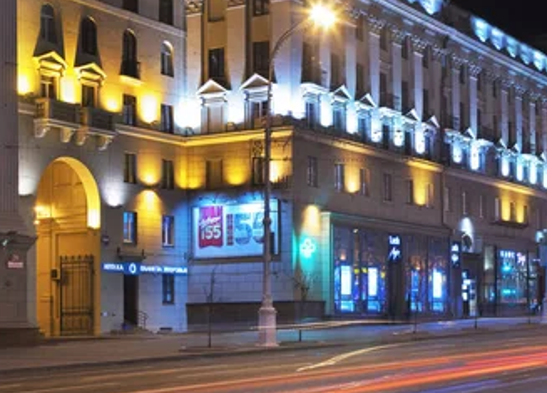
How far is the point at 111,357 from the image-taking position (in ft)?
116

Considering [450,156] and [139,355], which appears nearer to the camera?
[139,355]

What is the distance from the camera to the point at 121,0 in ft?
179

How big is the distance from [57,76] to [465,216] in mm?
33329

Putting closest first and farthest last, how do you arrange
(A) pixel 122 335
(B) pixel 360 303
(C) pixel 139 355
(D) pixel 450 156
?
(C) pixel 139 355
(A) pixel 122 335
(B) pixel 360 303
(D) pixel 450 156

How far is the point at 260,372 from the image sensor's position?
26737mm

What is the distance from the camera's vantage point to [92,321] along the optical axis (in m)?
51.6

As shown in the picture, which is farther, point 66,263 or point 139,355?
point 66,263

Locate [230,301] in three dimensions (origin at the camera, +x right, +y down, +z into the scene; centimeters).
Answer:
(-211, 513, 5710)

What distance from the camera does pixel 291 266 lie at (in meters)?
56.4

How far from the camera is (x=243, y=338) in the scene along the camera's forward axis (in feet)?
152

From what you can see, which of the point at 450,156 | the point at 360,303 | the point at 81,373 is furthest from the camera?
the point at 450,156

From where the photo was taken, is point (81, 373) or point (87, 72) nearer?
point (81, 373)

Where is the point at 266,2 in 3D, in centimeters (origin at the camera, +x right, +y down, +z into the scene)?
(-34, -979, 5824)

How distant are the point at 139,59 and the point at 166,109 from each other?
11.0 feet

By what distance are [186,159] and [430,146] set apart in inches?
741

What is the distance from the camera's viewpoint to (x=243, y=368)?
28.5m

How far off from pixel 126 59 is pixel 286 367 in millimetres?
28875

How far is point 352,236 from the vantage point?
199 ft

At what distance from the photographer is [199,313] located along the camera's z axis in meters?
57.5

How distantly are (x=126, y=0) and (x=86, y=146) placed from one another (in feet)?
27.1

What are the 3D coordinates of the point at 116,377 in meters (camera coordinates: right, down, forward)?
(-3.58, 4.11, 26.88)

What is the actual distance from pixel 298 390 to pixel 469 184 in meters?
55.8
